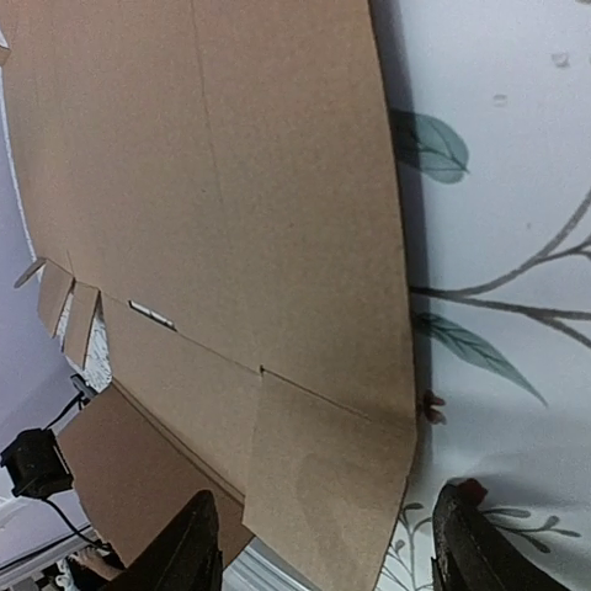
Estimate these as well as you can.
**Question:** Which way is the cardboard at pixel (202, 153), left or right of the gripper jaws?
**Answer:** Left.

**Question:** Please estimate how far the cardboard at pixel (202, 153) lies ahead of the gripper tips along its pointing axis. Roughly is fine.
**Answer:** 2 inches.

